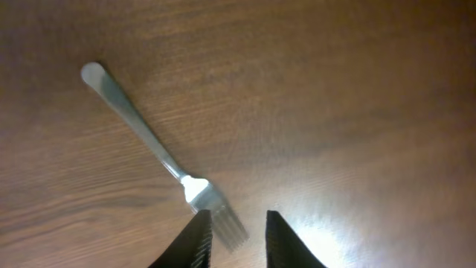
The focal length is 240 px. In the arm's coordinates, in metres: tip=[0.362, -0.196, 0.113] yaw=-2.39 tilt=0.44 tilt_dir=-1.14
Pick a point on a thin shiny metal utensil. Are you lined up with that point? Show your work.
Thin shiny metal utensil: at (204, 197)
Spot straight below the gripper: (217, 170)
Gap right in the picture: about -0.011 m
Gap up in the picture: about -0.022 m
Picture right, in the arm's axes = (cos(yaw), sin(yaw)) = (cos(-2.39), sin(-2.39)) = (-0.731, -0.683)
Picture up, in the arm's axes = (-sin(yaw), cos(yaw)) = (0.683, -0.731)
Move = gap right * picture right + gap up * picture up = -0.011 * (-0.731, -0.683) + (-0.022) * (0.683, -0.731) = (-0.007, 0.024) m
Goal = tip + move = (0.362, -0.196) + (-0.007, 0.024) = (0.355, -0.172) m
Distance to move = sqrt((-0.007)^2 + 0.024^2) = 0.025 m
Lined up (within 0.02 m)? 0.025 >= 0.02, so no
